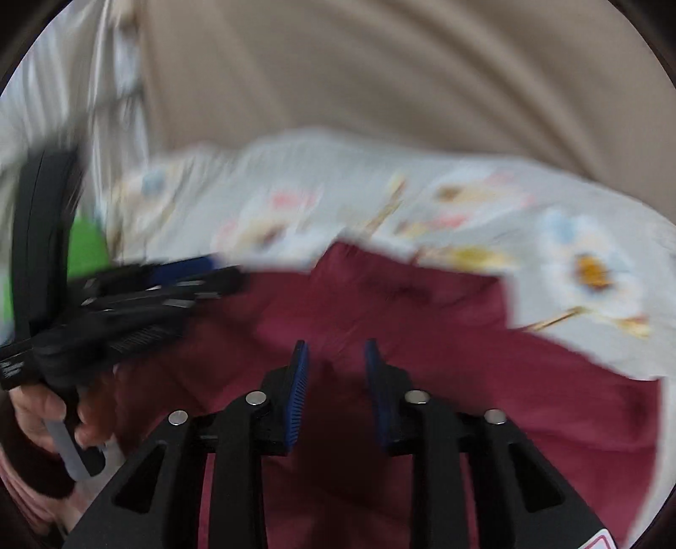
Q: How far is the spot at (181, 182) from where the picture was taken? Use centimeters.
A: 54.7 cm.
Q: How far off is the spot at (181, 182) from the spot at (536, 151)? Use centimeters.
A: 77.5 cm.
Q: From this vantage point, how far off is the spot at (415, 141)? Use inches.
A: 16.3 in.
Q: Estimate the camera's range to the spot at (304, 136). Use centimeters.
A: 49.1 cm.
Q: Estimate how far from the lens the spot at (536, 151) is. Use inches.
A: 11.9 in.
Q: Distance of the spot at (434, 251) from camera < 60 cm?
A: Yep.
